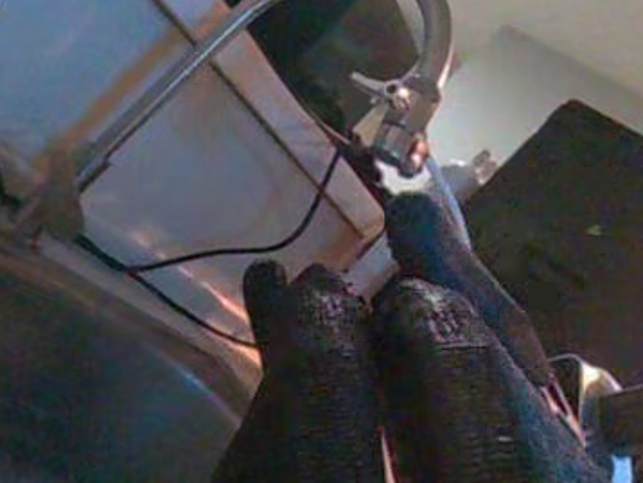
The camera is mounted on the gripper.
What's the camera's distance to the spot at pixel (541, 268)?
about 0.615 m
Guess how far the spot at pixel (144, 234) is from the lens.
about 0.631 m
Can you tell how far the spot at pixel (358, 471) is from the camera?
about 0.062 m
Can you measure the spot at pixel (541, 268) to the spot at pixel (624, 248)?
about 0.069 m
